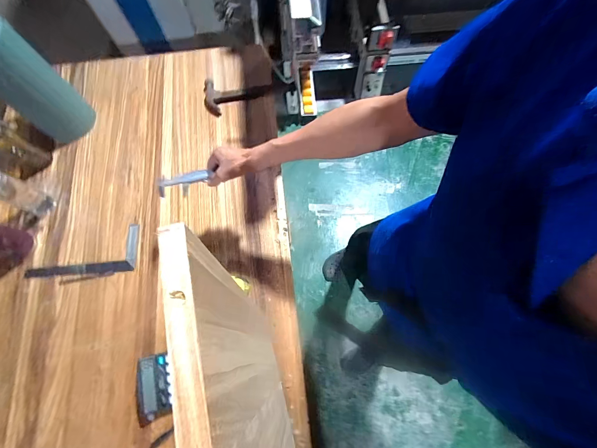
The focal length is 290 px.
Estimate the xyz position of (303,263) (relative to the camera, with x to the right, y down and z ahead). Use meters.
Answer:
(0.029, 0.213, 1.564)

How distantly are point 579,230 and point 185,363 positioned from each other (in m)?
0.255

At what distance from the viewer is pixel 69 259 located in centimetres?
77.6

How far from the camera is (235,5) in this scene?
119.6 centimetres

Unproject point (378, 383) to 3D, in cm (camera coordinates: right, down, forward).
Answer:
(37.5, 74.9, 136.7)

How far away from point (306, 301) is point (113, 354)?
0.897 metres

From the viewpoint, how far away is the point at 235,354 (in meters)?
0.660

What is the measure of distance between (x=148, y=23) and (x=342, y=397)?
1809 mm

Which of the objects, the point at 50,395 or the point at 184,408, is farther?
the point at 50,395

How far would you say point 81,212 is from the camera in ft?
2.638

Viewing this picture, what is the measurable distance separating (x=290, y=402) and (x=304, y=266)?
0.912 metres

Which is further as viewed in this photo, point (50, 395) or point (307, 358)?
point (307, 358)

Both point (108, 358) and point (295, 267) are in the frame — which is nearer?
point (108, 358)

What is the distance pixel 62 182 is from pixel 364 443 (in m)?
1.521

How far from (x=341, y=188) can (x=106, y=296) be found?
1292 millimetres

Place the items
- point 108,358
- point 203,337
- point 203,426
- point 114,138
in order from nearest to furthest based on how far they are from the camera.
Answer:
point 203,426, point 203,337, point 108,358, point 114,138

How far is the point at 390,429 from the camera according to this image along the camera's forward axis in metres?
1.294

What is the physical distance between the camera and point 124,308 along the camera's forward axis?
2.427 ft

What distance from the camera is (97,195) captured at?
818mm

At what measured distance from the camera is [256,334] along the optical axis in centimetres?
69.4

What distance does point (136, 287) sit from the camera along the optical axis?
751mm

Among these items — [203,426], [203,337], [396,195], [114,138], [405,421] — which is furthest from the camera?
[396,195]

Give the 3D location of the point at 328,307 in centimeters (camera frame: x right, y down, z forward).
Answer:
(15.4, 42.4, 147.7)
